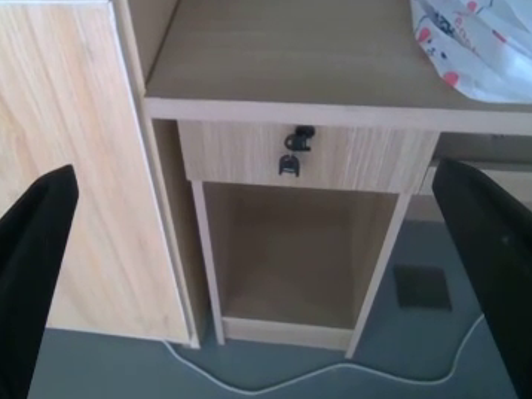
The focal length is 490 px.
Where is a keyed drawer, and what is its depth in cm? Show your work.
Position in the image: (361, 158)
Edge pixels: (183, 150), (428, 162)
Span in pixels = √((428 - 183)² + (162 - 150)²) = 245 px
Actual span ≈ 27.9 cm
Distance from the camera = focal length · actual span / span in pixels = 490 · 27.9 / 245 = 55.8 cm
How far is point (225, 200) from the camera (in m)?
0.86
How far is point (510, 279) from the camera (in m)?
0.10
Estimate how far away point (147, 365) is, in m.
1.01
